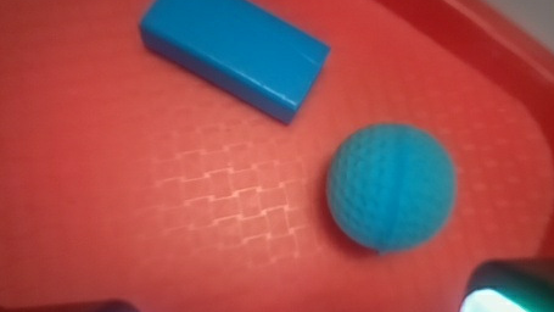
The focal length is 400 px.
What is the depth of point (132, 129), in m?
0.137
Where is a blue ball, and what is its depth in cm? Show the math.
Pixel: (391, 187)
Endpoints: (326, 188), (455, 188)
Span in pixels = 455 - 326 = 129 px
Real span: about 3.8 cm
Depth = focal length * real span / span in pixels = 400 * 3.8 / 129 = 11.8 cm
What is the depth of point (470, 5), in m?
0.159
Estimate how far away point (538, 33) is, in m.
0.160
